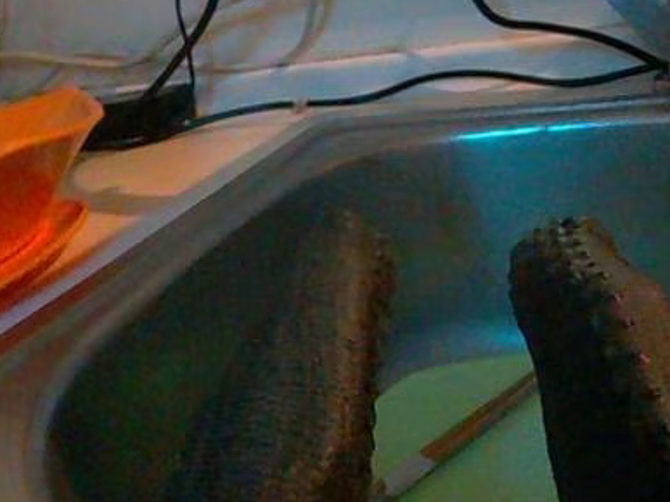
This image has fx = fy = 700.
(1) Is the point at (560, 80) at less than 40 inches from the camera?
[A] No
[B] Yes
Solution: [B]
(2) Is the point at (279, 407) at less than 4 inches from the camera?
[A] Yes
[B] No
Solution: [A]
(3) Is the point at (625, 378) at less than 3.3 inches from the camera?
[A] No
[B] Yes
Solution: [B]
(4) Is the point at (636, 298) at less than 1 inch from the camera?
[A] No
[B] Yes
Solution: [A]
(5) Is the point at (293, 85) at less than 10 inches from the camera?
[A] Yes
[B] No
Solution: [B]
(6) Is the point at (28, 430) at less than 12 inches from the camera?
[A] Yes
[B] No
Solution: [A]
